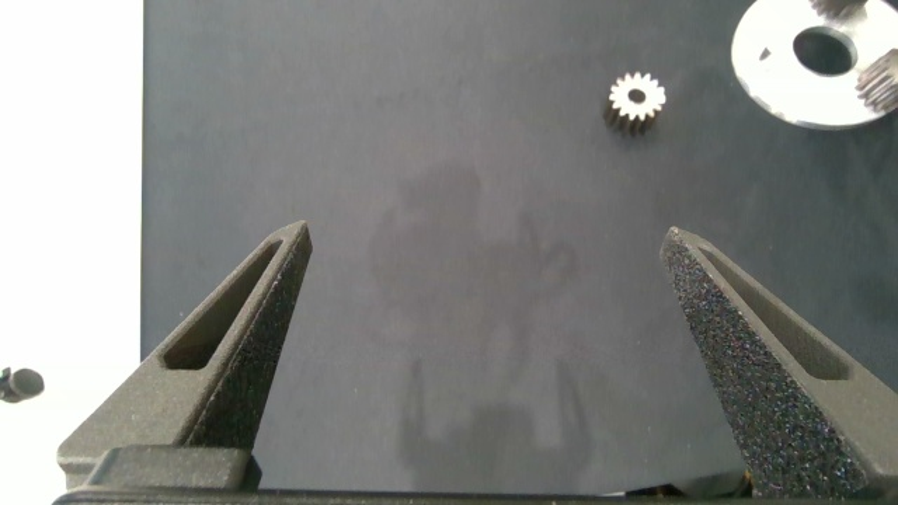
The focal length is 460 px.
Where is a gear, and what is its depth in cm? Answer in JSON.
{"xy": [637, 98], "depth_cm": 37.1}
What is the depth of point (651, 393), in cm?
32.8
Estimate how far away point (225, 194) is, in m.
0.40
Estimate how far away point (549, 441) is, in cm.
32.6
